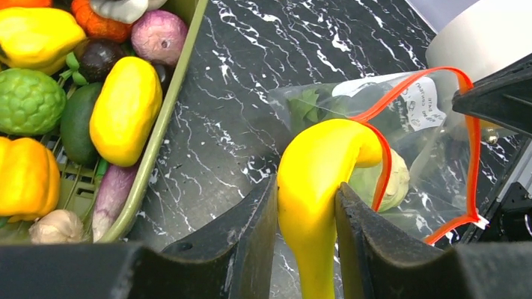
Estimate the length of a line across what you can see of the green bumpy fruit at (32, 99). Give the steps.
Real span ≈ 7.0 cm
Edge pixels: (32, 70), (32, 135)
Span in the image = 135 - 70 = 65 px
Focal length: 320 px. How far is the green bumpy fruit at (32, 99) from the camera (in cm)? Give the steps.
Distance from the camera = focal length · real span / span in the image = 320 · 7.0 / 65 = 34.5 cm
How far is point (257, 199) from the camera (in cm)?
11.2
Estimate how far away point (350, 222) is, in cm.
9.3
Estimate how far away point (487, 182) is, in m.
0.645
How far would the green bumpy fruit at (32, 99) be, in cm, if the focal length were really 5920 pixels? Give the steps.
Distance from the camera = focal length · real span / span in the image = 5920 · 7.0 / 65 = 637.5 cm
